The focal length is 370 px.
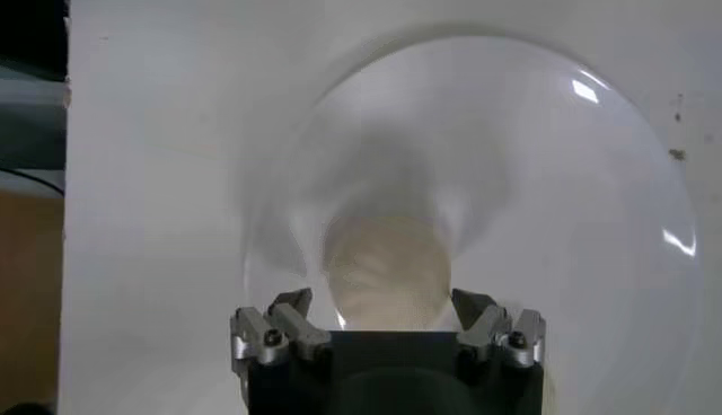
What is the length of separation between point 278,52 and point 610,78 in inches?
9.91

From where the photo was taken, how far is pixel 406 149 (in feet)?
0.83

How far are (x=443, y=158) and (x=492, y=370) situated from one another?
15.3 centimetres

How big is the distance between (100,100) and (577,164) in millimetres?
332

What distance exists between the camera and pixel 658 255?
27.3cm

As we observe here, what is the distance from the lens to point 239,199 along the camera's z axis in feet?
0.82

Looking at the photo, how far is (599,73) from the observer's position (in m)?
0.28

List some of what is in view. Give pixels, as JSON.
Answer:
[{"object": "bun", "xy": [387, 270]}]

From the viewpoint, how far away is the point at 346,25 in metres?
0.26

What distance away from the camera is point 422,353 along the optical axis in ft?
0.49

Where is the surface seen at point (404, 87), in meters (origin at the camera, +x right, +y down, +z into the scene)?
(0.026, -0.080, 0.242)

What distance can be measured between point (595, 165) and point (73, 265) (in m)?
0.36

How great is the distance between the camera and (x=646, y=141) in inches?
10.22

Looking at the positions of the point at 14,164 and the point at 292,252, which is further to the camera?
the point at 14,164

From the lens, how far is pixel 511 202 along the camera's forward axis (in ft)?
0.88

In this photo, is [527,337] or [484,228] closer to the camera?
[527,337]

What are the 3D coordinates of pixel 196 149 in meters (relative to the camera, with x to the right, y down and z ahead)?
(-0.113, -0.040, 0.247)
